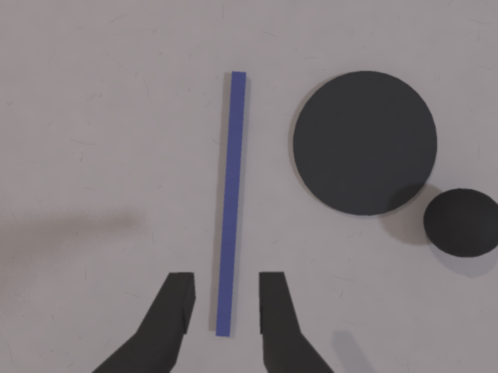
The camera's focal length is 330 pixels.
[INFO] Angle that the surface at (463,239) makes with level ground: 38°
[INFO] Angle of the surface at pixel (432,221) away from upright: 8°
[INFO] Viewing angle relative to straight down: 2°
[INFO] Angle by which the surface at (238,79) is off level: 0°
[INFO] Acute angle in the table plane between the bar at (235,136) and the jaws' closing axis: 86°
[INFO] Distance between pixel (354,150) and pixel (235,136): 71 millimetres
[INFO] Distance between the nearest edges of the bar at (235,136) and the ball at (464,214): 107 millimetres
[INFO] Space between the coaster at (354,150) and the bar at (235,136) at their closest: 31 millimetres
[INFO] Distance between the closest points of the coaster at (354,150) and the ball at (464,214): 9 millimetres
